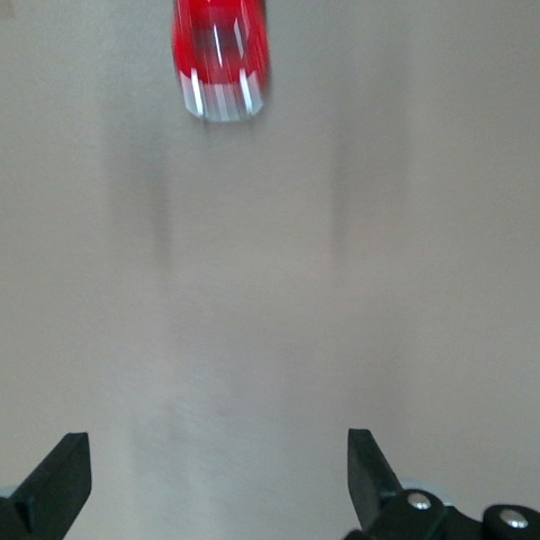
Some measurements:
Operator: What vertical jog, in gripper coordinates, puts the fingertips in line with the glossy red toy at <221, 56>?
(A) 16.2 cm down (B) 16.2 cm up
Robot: B
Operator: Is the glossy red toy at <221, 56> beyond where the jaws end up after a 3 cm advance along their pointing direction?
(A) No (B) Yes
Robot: B
